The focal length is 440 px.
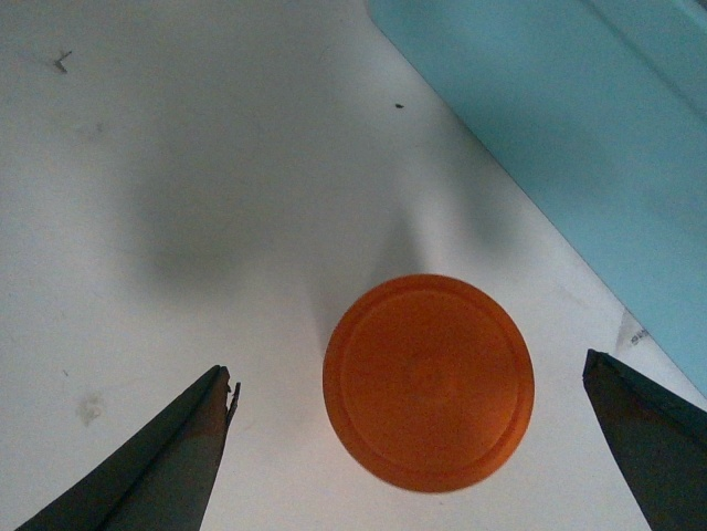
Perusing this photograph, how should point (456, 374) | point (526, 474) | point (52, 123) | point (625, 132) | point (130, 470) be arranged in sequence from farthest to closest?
point (52, 123) > point (526, 474) > point (625, 132) > point (456, 374) > point (130, 470)

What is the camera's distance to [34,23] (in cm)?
19.8

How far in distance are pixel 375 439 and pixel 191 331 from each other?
10.4cm

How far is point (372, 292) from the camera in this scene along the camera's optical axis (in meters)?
0.09

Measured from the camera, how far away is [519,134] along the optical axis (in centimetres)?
16.8

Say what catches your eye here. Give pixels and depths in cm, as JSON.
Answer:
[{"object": "orange cylinder", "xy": [429, 383], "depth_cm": 8.9}]

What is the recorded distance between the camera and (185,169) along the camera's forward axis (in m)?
0.18

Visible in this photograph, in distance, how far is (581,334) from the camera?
0.18 meters

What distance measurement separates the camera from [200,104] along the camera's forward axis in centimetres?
19.2

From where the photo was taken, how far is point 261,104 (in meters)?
0.20

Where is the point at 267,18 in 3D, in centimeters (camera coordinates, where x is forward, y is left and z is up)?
(20.7, 4.1, 12.0)

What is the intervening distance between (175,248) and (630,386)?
6.20 inches

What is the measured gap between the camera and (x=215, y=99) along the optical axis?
0.635 ft

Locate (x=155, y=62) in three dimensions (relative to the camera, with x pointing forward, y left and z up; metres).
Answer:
(0.196, 0.090, 0.094)

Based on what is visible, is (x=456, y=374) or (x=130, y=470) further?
(x=456, y=374)

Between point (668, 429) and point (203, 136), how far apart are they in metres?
0.18

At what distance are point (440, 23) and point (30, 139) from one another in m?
0.17

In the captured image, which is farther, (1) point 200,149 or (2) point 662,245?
(1) point 200,149
